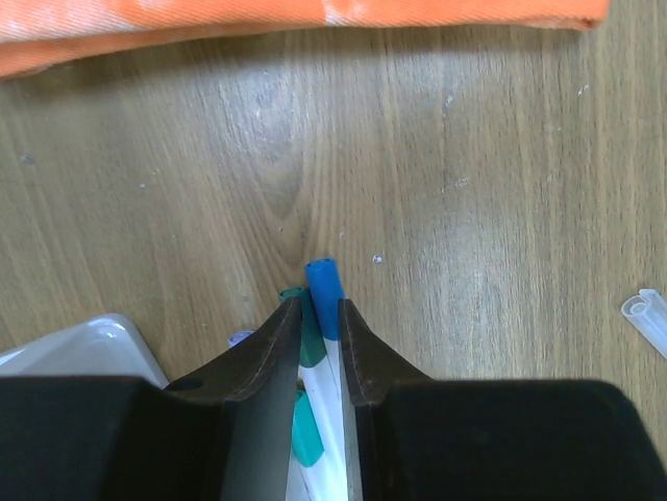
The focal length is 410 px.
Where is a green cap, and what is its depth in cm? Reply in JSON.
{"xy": [314, 350], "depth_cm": 16.2}
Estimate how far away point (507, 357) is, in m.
0.173
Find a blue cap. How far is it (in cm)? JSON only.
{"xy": [323, 277], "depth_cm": 15.6}
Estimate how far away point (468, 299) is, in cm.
16.7
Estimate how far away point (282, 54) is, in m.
0.146
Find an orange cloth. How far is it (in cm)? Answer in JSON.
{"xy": [43, 31], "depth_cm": 11.1}
